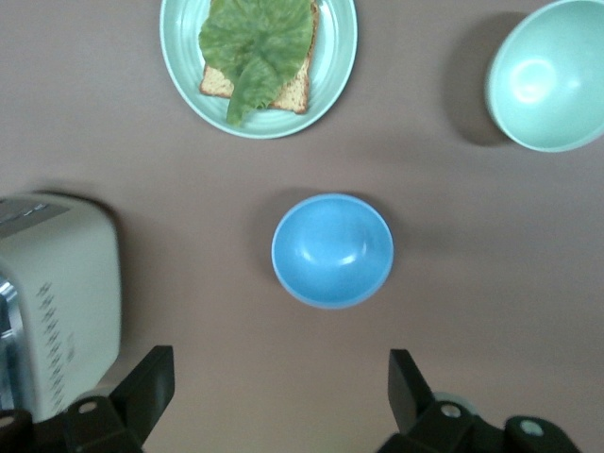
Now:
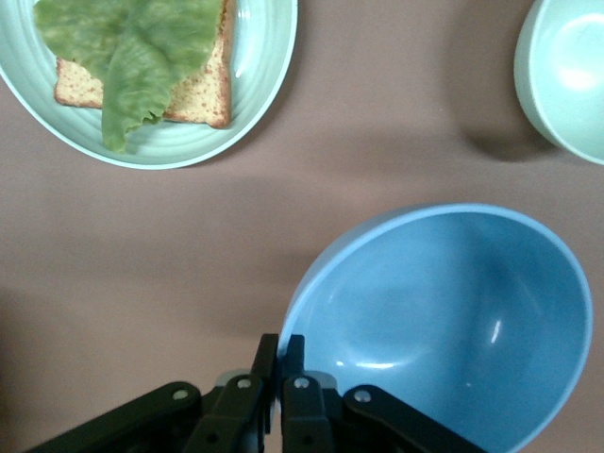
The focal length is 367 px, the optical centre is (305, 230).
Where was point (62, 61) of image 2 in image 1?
[208, 67]
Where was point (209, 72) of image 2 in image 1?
[298, 79]
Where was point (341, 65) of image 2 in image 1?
[378, 78]
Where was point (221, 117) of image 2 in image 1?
[302, 107]
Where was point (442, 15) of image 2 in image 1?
[444, 50]
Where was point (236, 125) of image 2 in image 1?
[309, 113]
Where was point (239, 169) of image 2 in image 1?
[306, 141]
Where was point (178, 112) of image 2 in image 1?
[276, 103]
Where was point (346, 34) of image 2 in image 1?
[383, 58]
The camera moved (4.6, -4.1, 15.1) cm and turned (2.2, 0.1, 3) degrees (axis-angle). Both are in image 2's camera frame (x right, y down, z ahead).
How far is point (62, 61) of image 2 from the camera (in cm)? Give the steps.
In image 1: (208, 67)
Lens distortion: small
With the camera's turn undone = (208, 67) rotated by (-2.2, -0.1, -3) degrees = (201, 89)
Disparity in x = 201 - 62 = 139 px
Pixels from centre = 201 - 305 = -104 px
Depth = (focal length · move right - pixels from centre · move ahead) / disparity = (367 · 4.6 - (-104) · 15.1) / 139 = (1688.2 - (-1570.4)) / 139 = 3258.6 / 139 = 23.4 cm
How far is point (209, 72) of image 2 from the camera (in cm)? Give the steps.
In image 1: (298, 79)
Lens distortion: small
With the camera's turn undone = (298, 79) rotated by (-2.2, -0.1, -3) degrees = (290, 96)
Disparity in x = 290 - 209 = 81 px
Pixels from centre = 290 - 305 = -15 px
Depth = (focal length · move right - pixels from centre · move ahead) / disparity = (367 · 4.6 - (-15) · 15.1) / 81 = (1688.2 - (-226.5)) / 81 = 1914.7 / 81 = 23.6 cm
